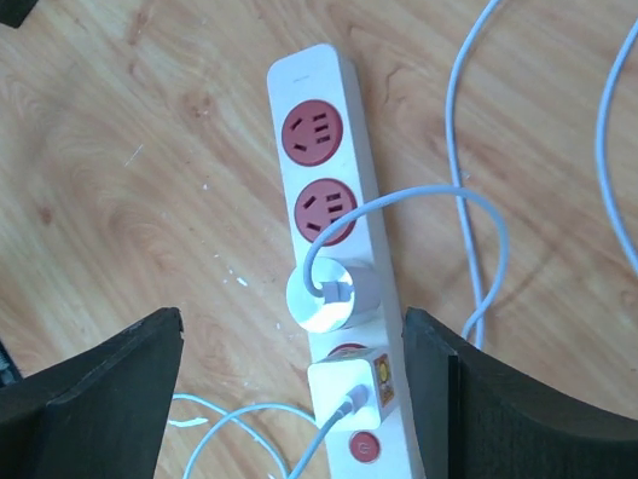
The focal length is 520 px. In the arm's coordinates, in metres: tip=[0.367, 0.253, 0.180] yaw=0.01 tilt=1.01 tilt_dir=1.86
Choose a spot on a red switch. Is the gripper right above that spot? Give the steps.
Red switch: pixel (364, 445)
Going straight down, the gripper lands at: (413, 310)
Offset right in the image ~ -0.020 m
Offset up in the image ~ -0.070 m
Image right, in the arm's axes = (cos(yaw), sin(yaw)) = (cos(0.01), sin(0.01)) = (1.000, 0.010)
Image up, in the arm's axes = (-sin(yaw), cos(yaw)) = (-0.010, 1.000)
Move = offset right * image right + offset up * image up = -0.020 * (1.000, 0.010) + (-0.070) * (-0.010, 1.000) = (-0.019, -0.070) m
Goal = tip + move = (0.367, 0.253) + (-0.019, -0.070) = (0.348, 0.183) m
Length of the move = sqrt((-0.019)**2 + (-0.070)**2) = 0.073 m
Lined up (within 0.02 m)? 0.073 >= 0.02, so no
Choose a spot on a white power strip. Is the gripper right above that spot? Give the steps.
White power strip: pixel (322, 137)
Going straight down, the gripper lands at: (413, 310)
Offset right in the image ~ -0.040 m
Offset up in the image ~ 0.093 m
Image right, in the arm's axes = (cos(yaw), sin(yaw)) = (cos(0.01), sin(0.01)) = (1.000, 0.010)
Image up, in the arm's axes = (-sin(yaw), cos(yaw)) = (-0.010, 1.000)
Move = offset right * image right + offset up * image up = -0.040 * (1.000, 0.010) + 0.093 * (-0.010, 1.000) = (-0.041, 0.093) m
Goal = tip + move = (0.367, 0.253) + (-0.041, 0.093) = (0.326, 0.346) m
Length of the move = sqrt((-0.041)**2 + 0.093**2) = 0.102 m
Lined up (within 0.02 m)? 0.102 >= 0.02, so no
